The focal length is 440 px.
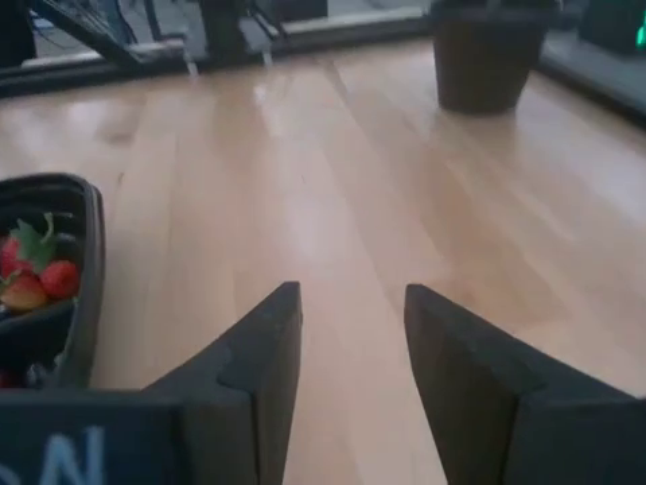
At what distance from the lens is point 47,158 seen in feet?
1.45

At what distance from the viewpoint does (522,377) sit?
65mm

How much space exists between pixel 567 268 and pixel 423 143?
7.27 inches

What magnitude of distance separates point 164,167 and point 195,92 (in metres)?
0.19

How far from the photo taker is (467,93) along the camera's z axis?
43.4 centimetres

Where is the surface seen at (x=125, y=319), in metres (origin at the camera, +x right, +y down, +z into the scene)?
(-0.121, 0.047, 0.264)

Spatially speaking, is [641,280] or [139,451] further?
[641,280]

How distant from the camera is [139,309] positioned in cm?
27.0

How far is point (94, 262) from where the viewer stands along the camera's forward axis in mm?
236

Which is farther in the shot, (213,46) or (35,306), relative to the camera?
(213,46)

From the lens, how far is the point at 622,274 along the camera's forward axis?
0.878 feet

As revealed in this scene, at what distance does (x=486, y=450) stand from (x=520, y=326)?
0.19 meters

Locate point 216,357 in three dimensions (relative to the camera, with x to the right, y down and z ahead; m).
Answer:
(-0.017, 0.018, 0.068)

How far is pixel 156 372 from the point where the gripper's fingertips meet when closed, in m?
0.17

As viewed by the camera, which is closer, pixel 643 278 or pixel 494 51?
pixel 643 278

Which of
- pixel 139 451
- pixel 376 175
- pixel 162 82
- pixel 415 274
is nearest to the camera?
pixel 139 451

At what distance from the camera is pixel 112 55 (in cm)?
59.2

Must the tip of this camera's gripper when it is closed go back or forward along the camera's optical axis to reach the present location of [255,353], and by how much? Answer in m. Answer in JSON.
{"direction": "back", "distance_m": 0.039}

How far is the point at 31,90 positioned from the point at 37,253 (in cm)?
42.8

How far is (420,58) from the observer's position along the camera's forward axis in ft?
1.95

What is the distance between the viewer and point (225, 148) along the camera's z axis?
1.412ft

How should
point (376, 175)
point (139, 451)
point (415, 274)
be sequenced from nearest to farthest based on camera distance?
1. point (139, 451)
2. point (415, 274)
3. point (376, 175)

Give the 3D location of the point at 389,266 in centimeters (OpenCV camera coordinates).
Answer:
(4.3, 1.5, 28.6)

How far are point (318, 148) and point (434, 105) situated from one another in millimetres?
150

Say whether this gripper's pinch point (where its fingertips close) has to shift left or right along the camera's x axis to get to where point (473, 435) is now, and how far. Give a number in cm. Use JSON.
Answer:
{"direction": "right", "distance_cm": 1.7}

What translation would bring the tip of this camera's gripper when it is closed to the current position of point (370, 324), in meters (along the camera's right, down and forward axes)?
(0.019, 0.028, 0.141)

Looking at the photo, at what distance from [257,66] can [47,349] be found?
19.71 inches
